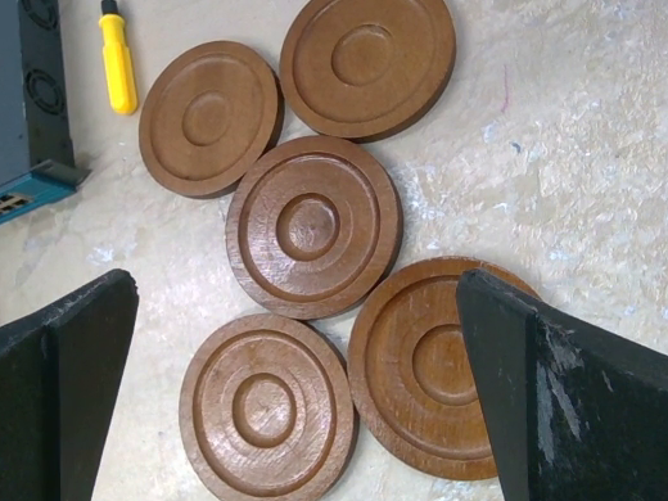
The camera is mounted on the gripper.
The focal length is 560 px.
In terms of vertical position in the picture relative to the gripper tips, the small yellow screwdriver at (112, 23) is further up.
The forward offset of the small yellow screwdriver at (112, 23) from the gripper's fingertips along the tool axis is 29.9 cm.
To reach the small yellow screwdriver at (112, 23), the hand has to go left.
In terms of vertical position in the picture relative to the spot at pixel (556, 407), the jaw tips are further up.
